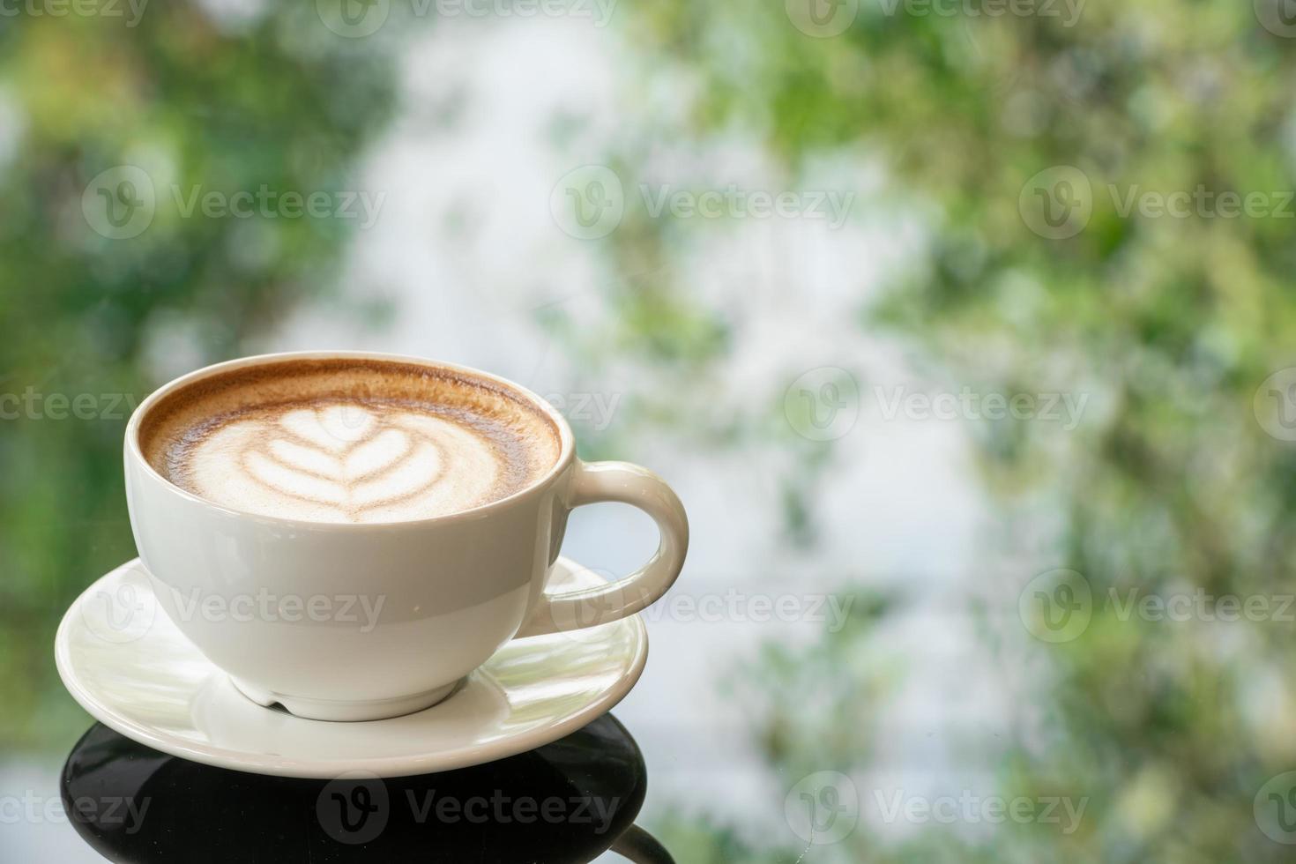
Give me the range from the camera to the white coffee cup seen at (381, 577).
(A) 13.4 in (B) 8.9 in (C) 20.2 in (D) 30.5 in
(C) 20.2 in
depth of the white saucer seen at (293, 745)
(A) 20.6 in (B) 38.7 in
(A) 20.6 in
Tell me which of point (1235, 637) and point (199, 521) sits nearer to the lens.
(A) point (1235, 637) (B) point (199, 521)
(B) point (199, 521)
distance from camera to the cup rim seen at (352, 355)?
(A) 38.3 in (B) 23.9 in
(B) 23.9 in
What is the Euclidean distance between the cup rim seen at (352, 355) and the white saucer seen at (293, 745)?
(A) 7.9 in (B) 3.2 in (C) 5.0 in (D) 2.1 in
(C) 5.0 in
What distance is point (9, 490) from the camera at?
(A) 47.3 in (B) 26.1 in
(B) 26.1 in
